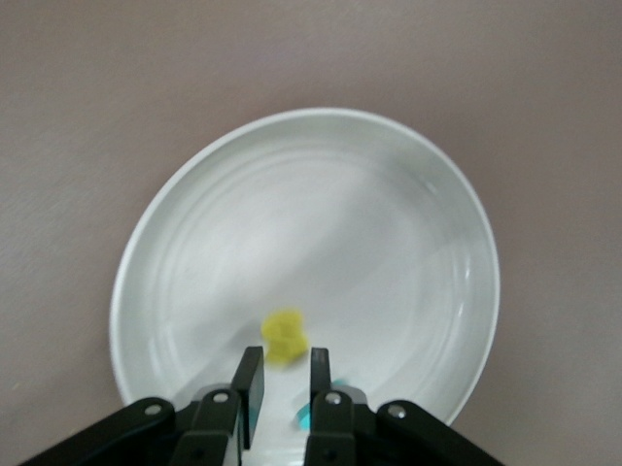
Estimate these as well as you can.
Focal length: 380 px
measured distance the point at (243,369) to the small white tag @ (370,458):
no small white tag in view
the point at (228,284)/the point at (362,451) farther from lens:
the point at (228,284)
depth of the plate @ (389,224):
20.9 centimetres
